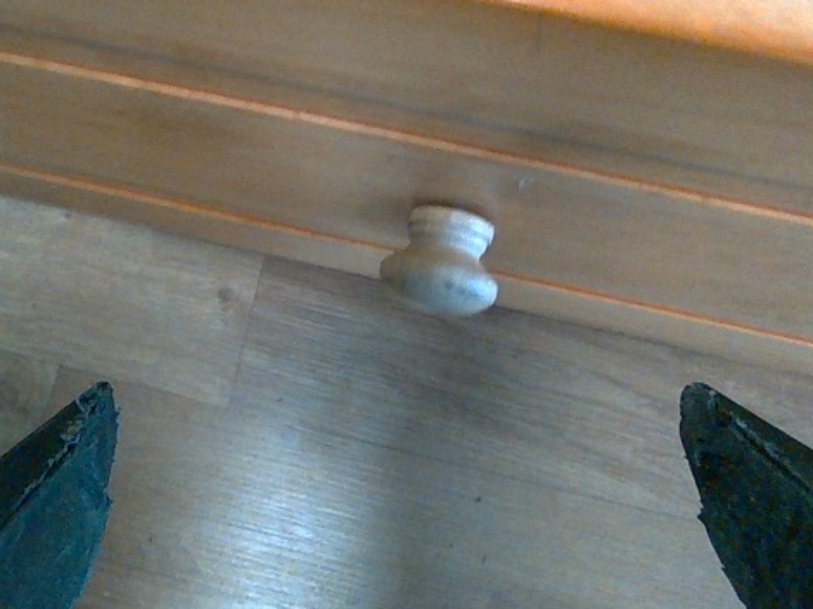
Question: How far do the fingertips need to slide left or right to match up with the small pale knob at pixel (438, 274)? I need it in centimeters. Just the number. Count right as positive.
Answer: 1.4

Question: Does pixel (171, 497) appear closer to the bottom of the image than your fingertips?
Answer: yes

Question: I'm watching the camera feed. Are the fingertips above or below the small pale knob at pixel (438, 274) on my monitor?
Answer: below

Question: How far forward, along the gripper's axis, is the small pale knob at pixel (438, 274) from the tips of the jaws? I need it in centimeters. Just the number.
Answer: 4.1

